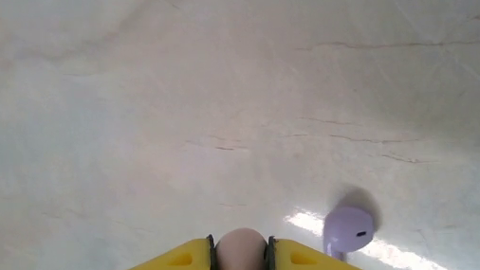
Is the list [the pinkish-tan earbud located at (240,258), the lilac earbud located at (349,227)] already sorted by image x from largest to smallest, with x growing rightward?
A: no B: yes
A
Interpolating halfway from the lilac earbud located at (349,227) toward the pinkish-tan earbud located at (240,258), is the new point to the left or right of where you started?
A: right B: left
B
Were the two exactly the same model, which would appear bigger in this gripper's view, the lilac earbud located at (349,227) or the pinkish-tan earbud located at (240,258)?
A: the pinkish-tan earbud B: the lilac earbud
A
